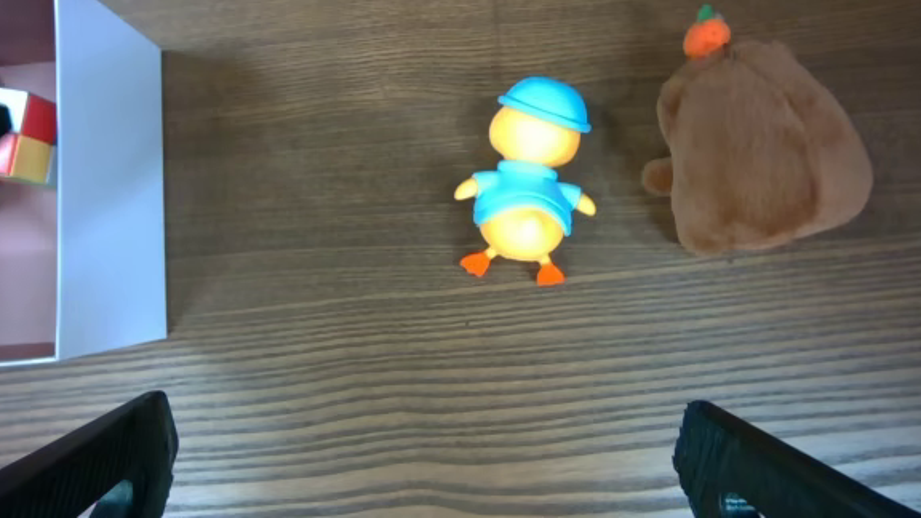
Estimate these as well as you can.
The brown plush, as compared with the blue cap at (541,95), is found further to the right in the image.
Considering only the image's vertical axis, the way the blue cap at (541,95) lies from the brown plush is up.
